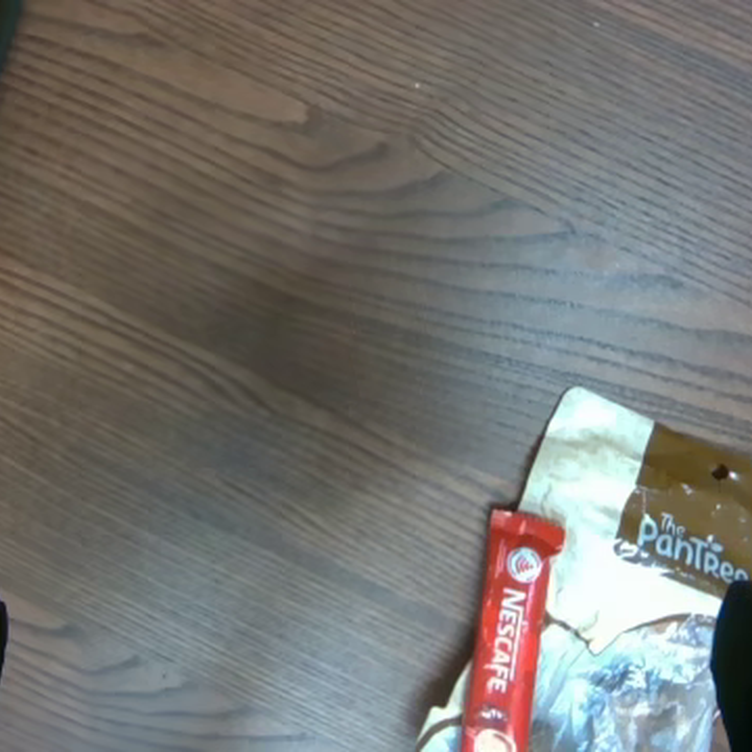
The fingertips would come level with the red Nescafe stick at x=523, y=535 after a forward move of 17.5 centimetres.
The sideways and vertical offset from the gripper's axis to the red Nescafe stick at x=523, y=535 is 7.8 centimetres right and 12.8 centimetres down.
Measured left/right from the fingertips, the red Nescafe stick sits 7.8 centimetres right.
